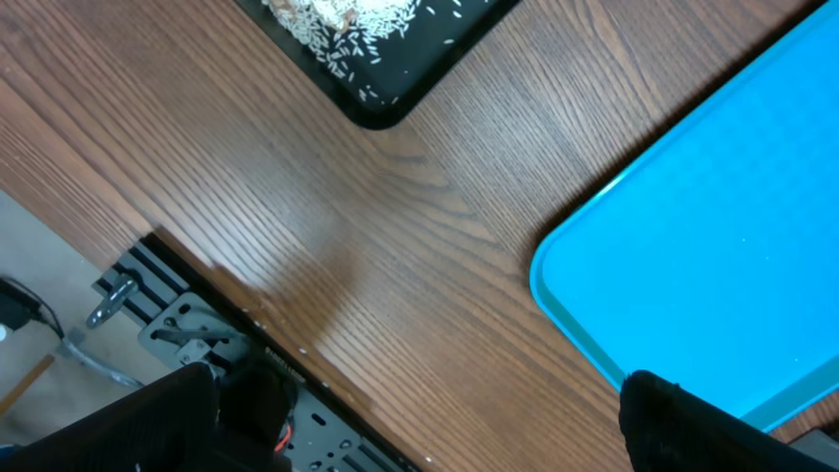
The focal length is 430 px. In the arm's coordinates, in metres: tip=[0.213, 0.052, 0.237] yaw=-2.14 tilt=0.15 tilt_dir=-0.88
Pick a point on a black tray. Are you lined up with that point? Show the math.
Black tray: at (417, 57)
Going straight down, the gripper lands at: (407, 180)
Gap right in the picture ≈ 0.008 m
Gap up in the picture ≈ 0.090 m
Picture right, in the arm's axes = (cos(yaw), sin(yaw)) = (cos(-2.14), sin(-2.14)) = (-0.539, -0.842)
Picture up, in the arm's axes = (-sin(yaw), cos(yaw)) = (0.842, -0.539)
Move = gap right × picture right + gap up × picture up = 0.008 × (-0.539, -0.842) + 0.090 × (0.842, -0.539) = (0.071, -0.055) m
Goal = tip + move = (0.213, 0.052) + (0.071, -0.055) = (0.284, -0.003) m
Length of the move = √(0.071² + (-0.055)²) = 0.090 m
Lined up (within 0.02 m)? 0.090 ≥ 0.02, so no
